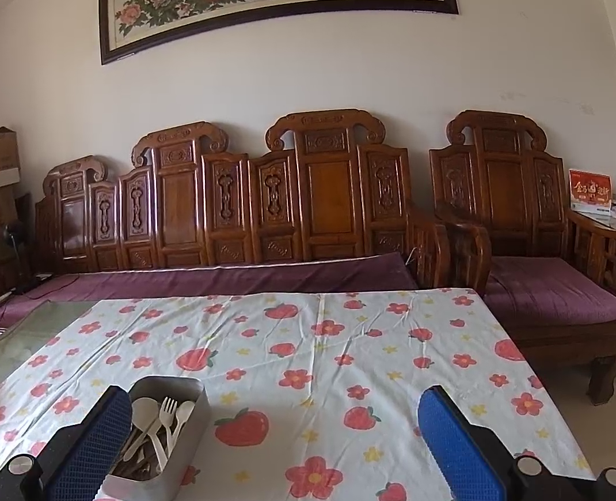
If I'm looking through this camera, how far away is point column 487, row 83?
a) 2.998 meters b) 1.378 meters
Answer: b
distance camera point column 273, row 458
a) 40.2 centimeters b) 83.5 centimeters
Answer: a
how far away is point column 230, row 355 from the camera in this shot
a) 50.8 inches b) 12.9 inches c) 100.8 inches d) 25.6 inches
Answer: d
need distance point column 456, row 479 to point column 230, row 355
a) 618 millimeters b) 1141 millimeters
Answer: a
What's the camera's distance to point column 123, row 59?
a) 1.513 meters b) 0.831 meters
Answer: a
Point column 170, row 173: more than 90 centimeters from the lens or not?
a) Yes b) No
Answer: a
